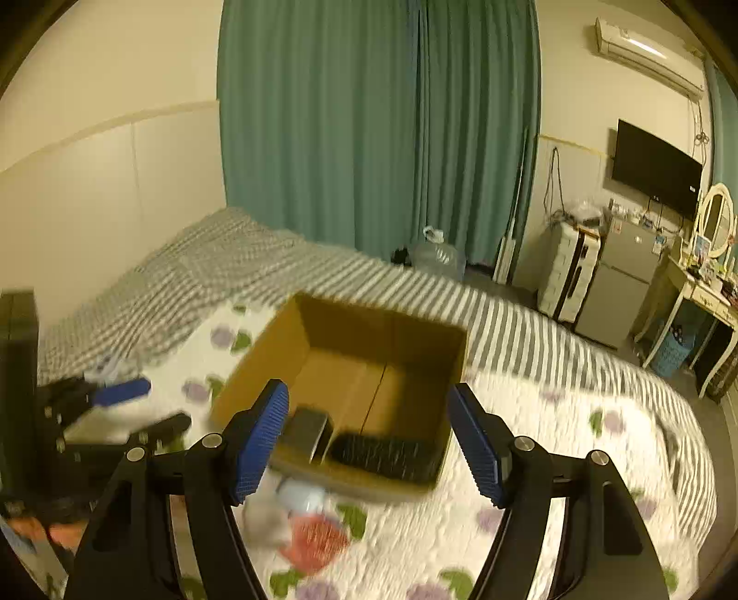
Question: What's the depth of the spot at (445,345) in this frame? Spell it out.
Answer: thirteen inches

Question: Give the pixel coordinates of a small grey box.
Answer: (306,431)

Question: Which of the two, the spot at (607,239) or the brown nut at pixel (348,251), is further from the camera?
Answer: can't see any brown nut

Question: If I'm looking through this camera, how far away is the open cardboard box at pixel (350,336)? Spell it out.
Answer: fifteen inches

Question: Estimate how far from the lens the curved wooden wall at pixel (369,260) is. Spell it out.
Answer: curved wooden wall not visible

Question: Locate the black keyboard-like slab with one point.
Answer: (382,454)

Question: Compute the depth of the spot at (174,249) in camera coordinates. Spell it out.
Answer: twenty-nine inches

